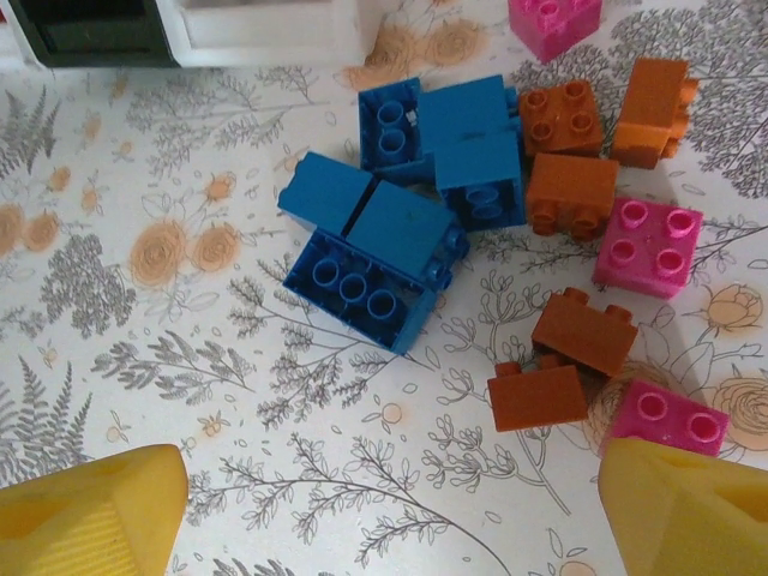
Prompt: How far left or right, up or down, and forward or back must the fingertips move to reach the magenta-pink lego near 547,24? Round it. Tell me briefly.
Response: Approximately 7 cm right, 9 cm up and 18 cm forward.

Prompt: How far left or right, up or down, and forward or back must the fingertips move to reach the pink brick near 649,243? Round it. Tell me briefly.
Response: Approximately 10 cm right, 1 cm up and 10 cm forward.

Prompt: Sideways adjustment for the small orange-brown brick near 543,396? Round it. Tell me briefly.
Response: Looks like 5 cm right.

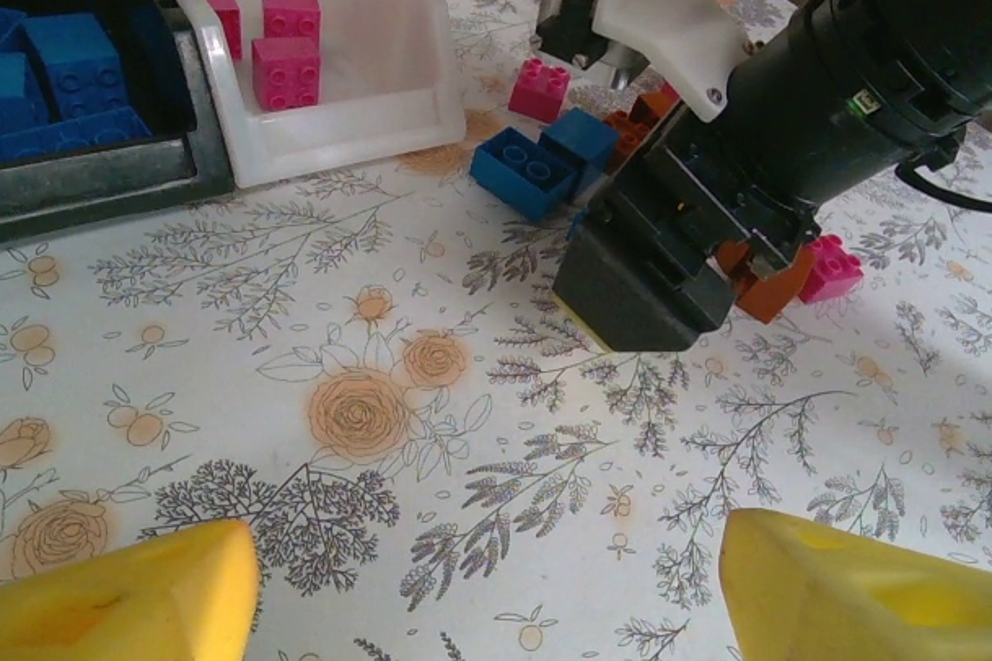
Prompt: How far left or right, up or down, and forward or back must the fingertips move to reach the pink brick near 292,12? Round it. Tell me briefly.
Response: Approximately 11 cm left, 7 cm up and 33 cm forward.

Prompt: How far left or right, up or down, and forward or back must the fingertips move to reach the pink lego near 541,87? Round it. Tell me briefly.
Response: Approximately 4 cm right, 3 cm up and 35 cm forward.

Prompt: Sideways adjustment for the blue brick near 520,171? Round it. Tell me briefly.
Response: Looks like 2 cm right.

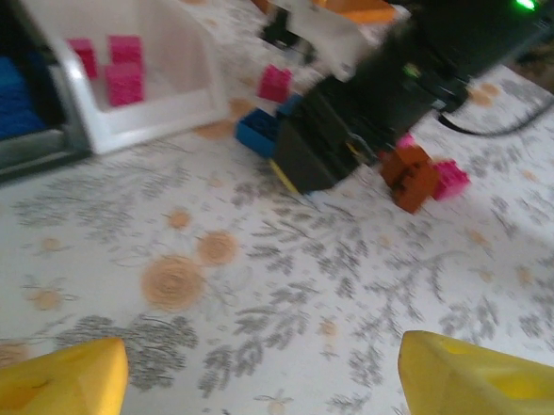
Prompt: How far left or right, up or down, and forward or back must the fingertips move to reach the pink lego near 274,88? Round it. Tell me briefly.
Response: Approximately 2 cm right, 3 cm up and 34 cm forward.

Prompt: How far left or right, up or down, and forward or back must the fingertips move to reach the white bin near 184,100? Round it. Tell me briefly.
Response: Approximately 6 cm left, 3 cm up and 25 cm forward.

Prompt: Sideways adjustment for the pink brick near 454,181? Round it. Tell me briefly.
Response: Looks like 18 cm right.

